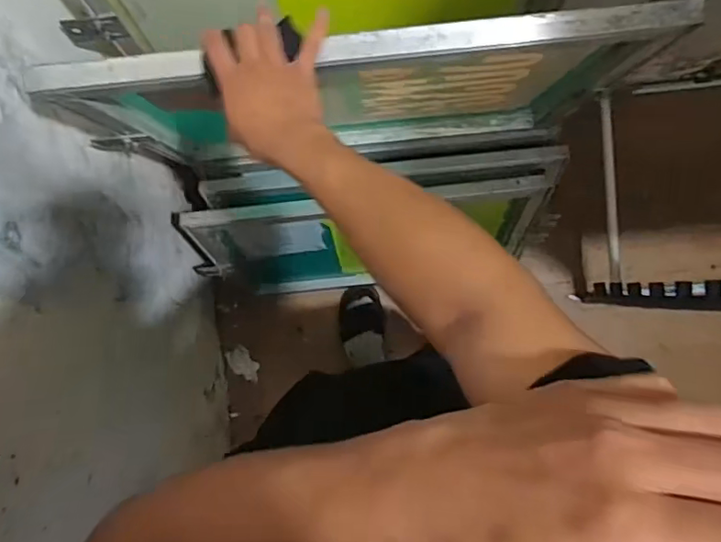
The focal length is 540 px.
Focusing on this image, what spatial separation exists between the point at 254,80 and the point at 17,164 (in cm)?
35.4

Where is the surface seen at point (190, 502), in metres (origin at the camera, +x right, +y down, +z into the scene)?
(-0.092, 0.124, 0.298)

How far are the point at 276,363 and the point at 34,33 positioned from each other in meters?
0.951

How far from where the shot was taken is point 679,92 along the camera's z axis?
1402 mm

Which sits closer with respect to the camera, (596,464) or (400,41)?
(596,464)

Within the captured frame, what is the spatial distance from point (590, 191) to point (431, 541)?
4.196ft

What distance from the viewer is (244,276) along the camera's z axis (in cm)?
142.3

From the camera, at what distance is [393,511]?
0.246m

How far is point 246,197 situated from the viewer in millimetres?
1036

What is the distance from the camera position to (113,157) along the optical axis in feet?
2.972

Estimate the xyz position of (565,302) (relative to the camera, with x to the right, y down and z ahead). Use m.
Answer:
(0.519, 0.078, 1.393)

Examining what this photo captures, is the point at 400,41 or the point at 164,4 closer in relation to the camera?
the point at 400,41

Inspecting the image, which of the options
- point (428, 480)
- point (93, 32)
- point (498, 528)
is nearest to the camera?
point (498, 528)

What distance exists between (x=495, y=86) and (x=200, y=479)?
686 millimetres

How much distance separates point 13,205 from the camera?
2.059ft

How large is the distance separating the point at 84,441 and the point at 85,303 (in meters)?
0.188

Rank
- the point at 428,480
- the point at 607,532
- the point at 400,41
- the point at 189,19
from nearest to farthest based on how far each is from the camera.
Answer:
the point at 607,532, the point at 428,480, the point at 400,41, the point at 189,19

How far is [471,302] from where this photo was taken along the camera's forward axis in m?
0.335

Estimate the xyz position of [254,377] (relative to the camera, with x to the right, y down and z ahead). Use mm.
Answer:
(-279, 276, 1440)

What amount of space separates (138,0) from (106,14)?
5.4 cm

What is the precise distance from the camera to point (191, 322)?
3.980 feet

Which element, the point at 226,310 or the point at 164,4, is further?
the point at 226,310

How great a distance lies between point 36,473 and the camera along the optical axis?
63.9 cm
